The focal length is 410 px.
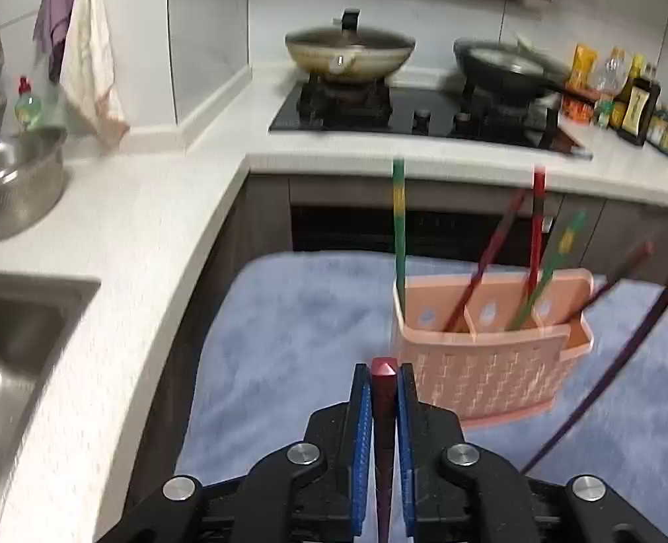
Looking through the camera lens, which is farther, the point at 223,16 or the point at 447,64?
the point at 447,64

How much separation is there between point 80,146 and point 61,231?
30.4 cm

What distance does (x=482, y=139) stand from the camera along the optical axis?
83.5 centimetres

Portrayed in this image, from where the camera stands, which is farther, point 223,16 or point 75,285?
point 223,16

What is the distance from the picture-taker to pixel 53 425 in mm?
304

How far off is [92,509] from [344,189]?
0.702 m

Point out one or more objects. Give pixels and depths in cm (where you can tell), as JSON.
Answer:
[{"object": "blue cloth", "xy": [284, 336], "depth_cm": 47.2}, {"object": "dark red chopstick", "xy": [382, 501]}, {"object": "pink slotted utensil basket", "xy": [487, 368], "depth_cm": 30.5}, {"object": "stove", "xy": [421, 111]}]

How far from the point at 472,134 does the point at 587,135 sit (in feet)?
1.424

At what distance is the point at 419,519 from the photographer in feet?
0.197

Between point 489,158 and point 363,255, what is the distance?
38.9 cm

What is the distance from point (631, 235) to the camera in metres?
0.834

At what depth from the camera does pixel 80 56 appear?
1.884 feet

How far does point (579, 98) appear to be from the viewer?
67.1cm

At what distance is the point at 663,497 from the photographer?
26.3cm

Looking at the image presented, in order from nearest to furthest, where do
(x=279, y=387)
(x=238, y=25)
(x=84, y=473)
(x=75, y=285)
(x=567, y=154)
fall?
(x=84, y=473)
(x=279, y=387)
(x=75, y=285)
(x=567, y=154)
(x=238, y=25)

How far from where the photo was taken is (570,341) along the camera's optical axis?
13.58 inches

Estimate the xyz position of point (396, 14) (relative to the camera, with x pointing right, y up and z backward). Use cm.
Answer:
(16.9, 78.3, -105.3)

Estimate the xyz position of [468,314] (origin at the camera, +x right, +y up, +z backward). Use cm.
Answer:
(12.0, -3.9, -34.9)
